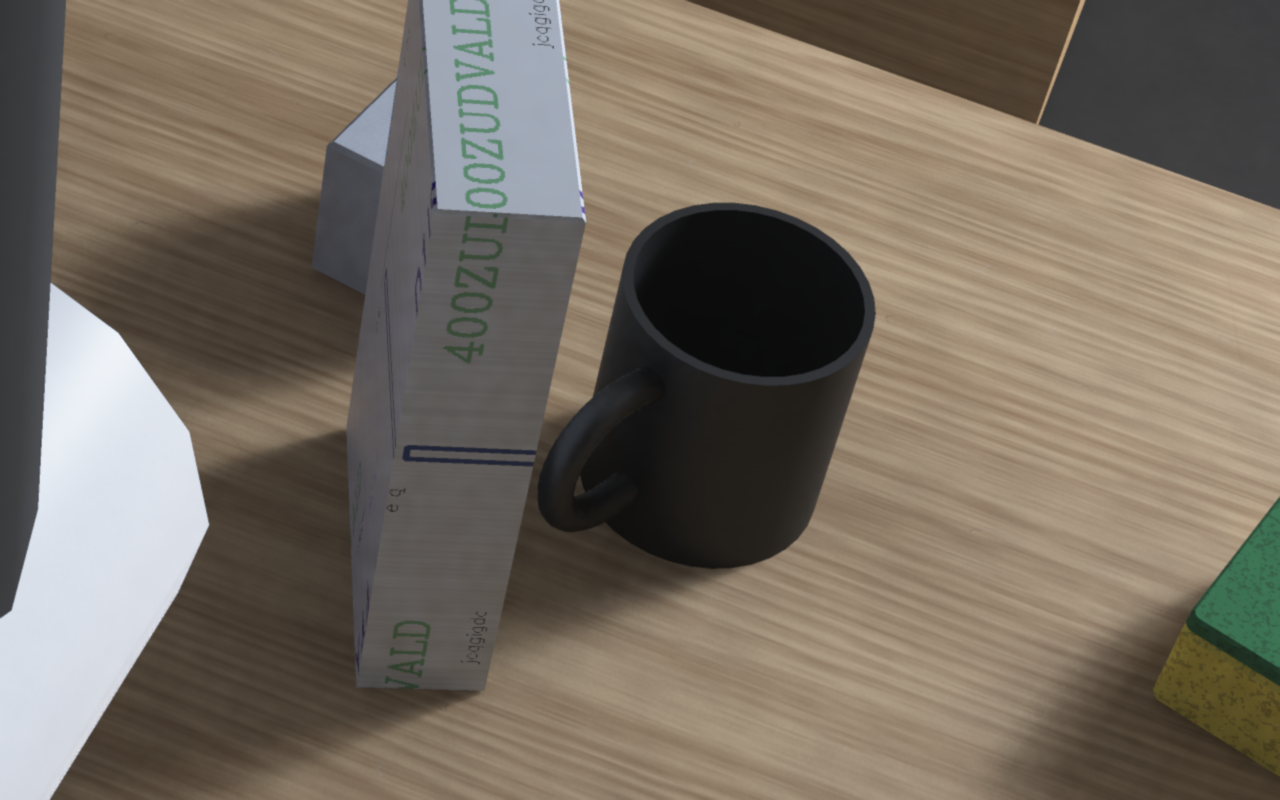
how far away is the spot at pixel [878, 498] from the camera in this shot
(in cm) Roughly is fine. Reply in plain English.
The spot at pixel [878, 498] sits 84cm from the camera.
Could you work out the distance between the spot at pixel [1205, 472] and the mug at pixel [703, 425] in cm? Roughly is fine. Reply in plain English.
The distance from the spot at pixel [1205, 472] to the mug at pixel [703, 425] is 19cm.
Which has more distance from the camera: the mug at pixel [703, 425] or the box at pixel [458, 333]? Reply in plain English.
Comparing the mug at pixel [703, 425] and the box at pixel [458, 333], the more distant object is the mug.
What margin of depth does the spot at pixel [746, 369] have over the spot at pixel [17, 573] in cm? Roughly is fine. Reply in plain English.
Relative to the camera, the spot at pixel [746, 369] is deeper than the spot at pixel [17, 573] by 36cm.
